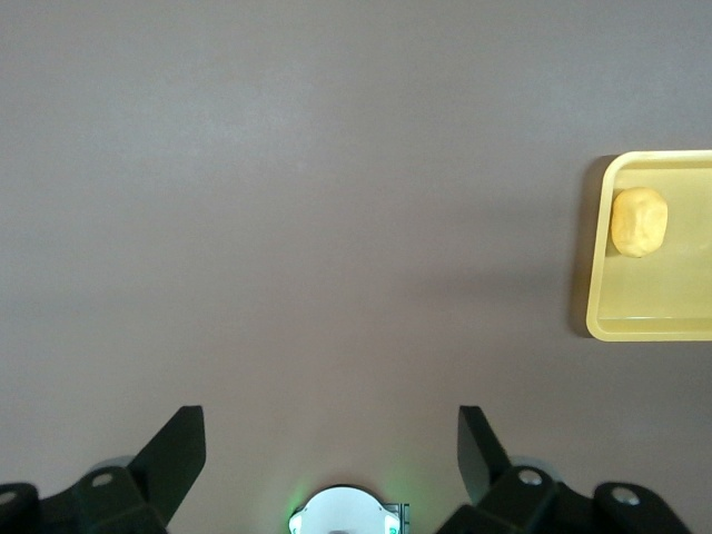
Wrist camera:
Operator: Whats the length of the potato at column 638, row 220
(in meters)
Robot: 0.092 meters.
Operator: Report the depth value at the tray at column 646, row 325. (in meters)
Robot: 0.626 meters.
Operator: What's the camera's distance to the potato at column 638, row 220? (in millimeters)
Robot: 551 millimeters.
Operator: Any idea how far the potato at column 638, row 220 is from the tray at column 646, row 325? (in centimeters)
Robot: 17.4 centimeters.
